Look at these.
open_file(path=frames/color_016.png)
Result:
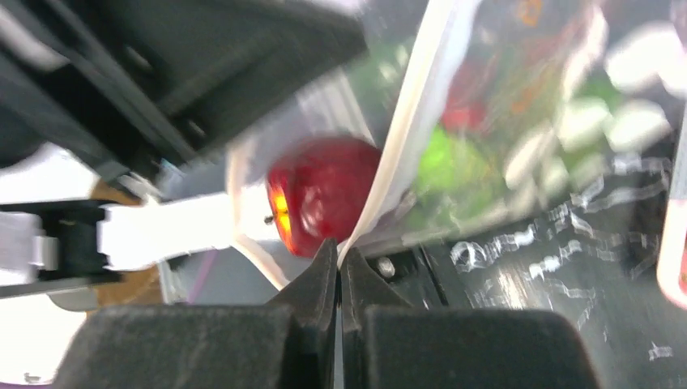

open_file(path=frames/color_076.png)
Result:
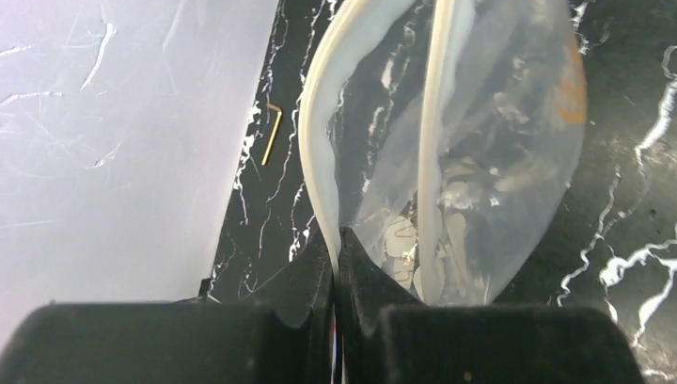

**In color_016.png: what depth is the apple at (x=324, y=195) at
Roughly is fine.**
Estimated at 18 centimetres.

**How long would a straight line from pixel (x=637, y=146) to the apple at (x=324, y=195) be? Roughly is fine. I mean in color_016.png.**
~30 centimetres

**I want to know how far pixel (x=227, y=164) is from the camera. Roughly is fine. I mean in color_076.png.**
Around 46 centimetres.

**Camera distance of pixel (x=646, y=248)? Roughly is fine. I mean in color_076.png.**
Roughly 25 centimetres.

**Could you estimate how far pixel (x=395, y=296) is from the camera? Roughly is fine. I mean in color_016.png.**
Depth: 8 centimetres.

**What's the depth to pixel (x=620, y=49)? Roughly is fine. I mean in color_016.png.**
Estimated at 32 centimetres.

